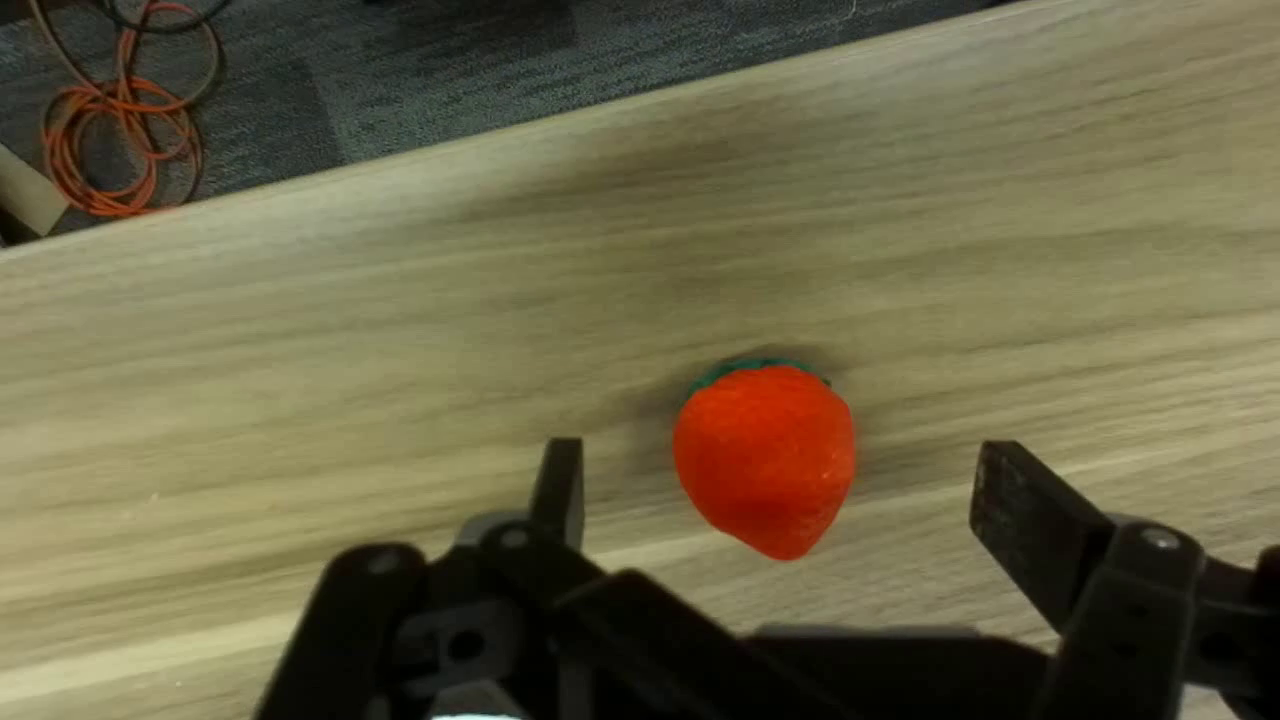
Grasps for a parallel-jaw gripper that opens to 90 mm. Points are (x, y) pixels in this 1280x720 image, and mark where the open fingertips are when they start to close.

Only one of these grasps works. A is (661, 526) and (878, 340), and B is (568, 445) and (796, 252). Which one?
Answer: A

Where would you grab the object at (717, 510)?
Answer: [[637, 473], [876, 376]]

